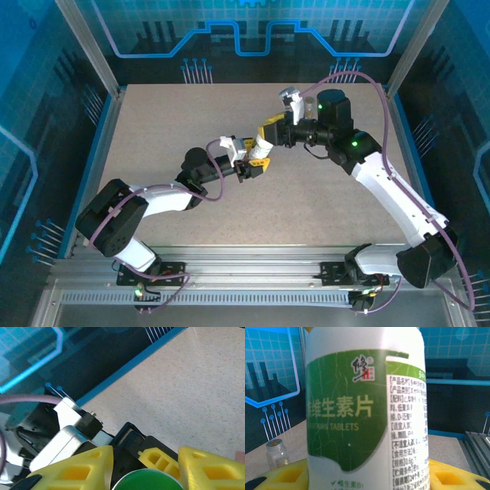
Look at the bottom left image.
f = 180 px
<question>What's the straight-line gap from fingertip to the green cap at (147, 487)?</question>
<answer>Roughly 16 millimetres</answer>
